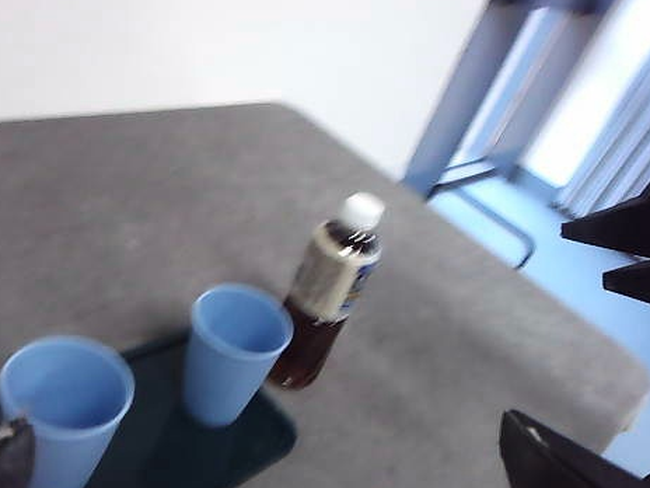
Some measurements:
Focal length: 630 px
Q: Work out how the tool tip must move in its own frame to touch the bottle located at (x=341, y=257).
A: 0.060 m right, then 0.102 m down, then 0.414 m forward
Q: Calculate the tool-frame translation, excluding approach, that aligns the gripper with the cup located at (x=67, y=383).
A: 0.147 m left, then 0.160 m down
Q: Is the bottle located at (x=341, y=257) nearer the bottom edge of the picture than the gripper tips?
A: no
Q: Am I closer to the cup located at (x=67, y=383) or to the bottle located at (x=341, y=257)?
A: the cup
